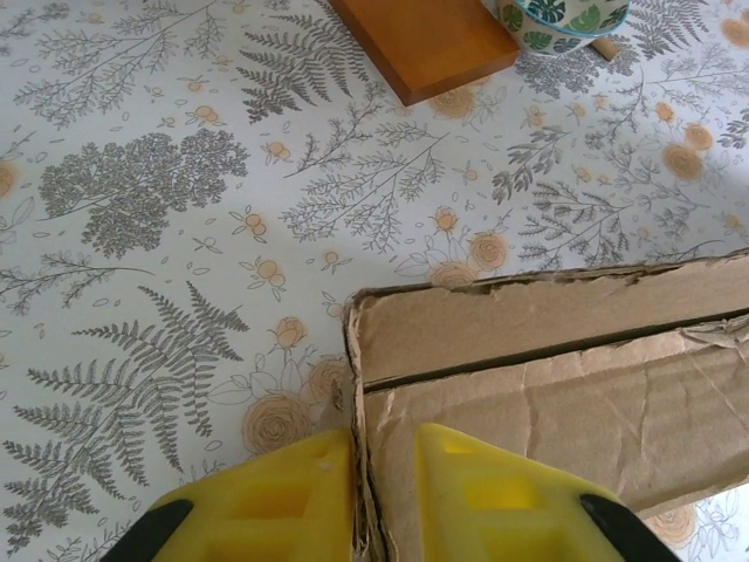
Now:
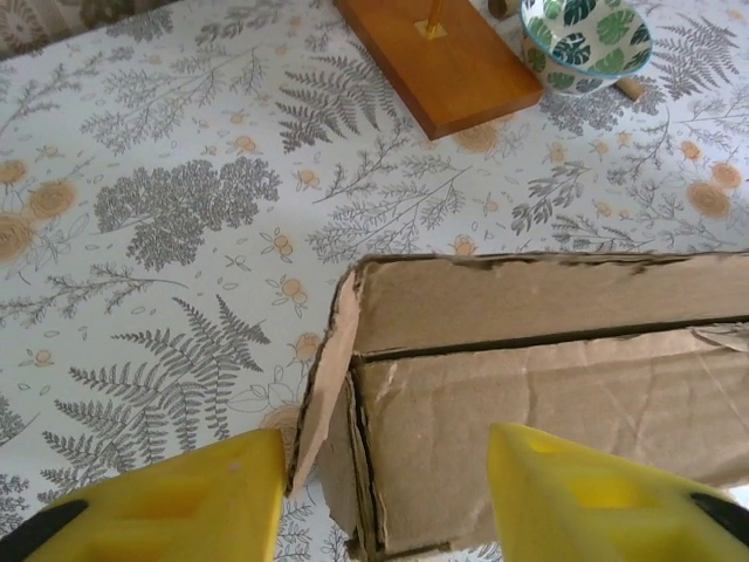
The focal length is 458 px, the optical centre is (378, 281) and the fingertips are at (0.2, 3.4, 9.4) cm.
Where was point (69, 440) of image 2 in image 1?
[35, 449]
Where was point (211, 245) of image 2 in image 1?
[176, 227]
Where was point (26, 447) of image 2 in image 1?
out of view
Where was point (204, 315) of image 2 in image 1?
[174, 304]
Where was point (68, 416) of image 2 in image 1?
[31, 422]
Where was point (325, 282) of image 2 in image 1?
[304, 263]
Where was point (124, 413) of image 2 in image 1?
[95, 415]
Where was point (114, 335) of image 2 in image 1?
[75, 331]
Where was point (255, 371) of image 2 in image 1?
[235, 361]
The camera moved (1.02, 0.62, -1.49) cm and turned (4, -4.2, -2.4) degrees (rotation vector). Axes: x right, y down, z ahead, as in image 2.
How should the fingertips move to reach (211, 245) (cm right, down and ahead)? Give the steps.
Match in image 1: (176, 227)
Lens distortion: small
Without the rotation = (176, 227) rotated by (-4, 4.2, 2.4) degrees = (218, 253)
Disparity in y = 253 - 245 = 8 px, too small to triangulate
Depth ≈ 32.2 cm
Right of the camera = (x - centre x) * depth / focal length = (211 - 378) * 32.2 / 458 = -11.7 cm
Down from the camera = (y - centre y) * depth / focal length = (245 - 281) * 32.2 / 458 = -2.5 cm
From the fingertips = (right, down, depth) - fingertips = (-11.7, -2.5, 32.2) - (0.2, 3.4, 9.4) = (-11.9, -5.9, 22.8) cm
Between the fingers? no
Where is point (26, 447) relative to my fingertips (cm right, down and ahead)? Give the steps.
Match in image 1: out of view, so can't triangulate
Depth ≈ 25.6 cm
Right of the camera ≈ -20.0 cm
Down from the camera ≈ 9.4 cm
From the fingertips = (right, down, depth) - fingertips = (-20.0, 9.4, 25.6) - (0.2, 3.4, 9.4) = (-20.2, 6.0, 16.2) cm
Between the fingers? no
